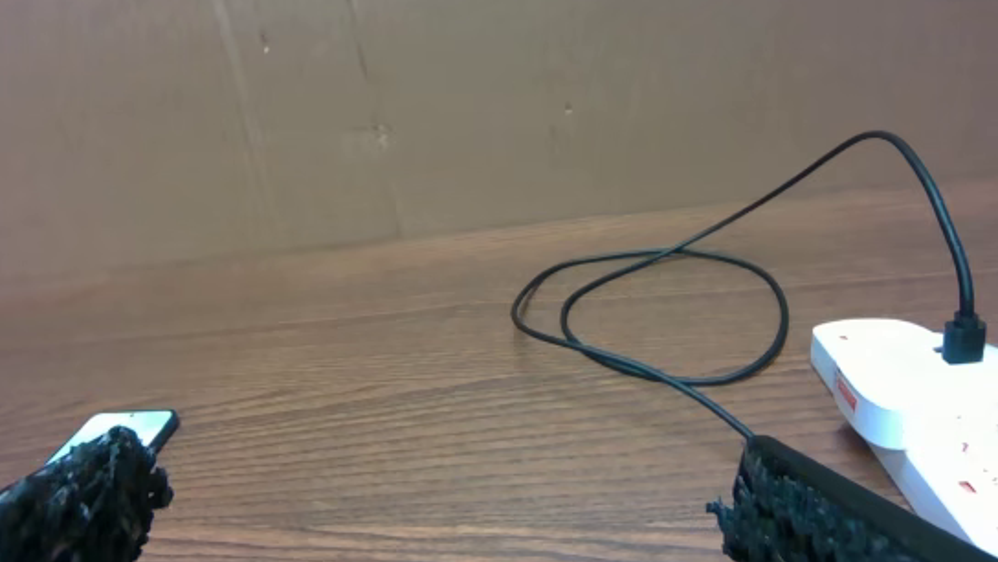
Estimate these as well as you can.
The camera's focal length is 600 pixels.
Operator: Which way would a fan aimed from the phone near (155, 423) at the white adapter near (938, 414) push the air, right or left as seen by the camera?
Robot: right
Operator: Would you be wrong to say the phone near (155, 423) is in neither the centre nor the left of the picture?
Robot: yes
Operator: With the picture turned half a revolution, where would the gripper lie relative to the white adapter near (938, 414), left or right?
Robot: right
